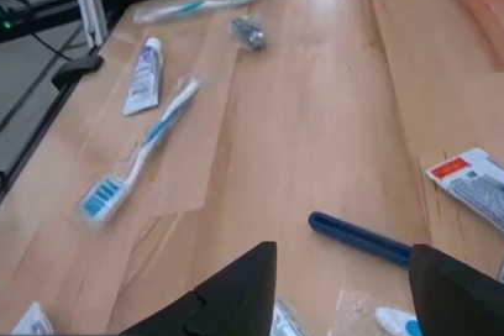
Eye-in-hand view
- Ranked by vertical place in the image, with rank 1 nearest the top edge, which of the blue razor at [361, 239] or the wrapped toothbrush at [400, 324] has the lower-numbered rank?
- the blue razor
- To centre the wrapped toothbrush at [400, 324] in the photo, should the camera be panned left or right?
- right
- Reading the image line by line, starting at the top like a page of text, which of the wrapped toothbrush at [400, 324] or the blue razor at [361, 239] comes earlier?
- the blue razor
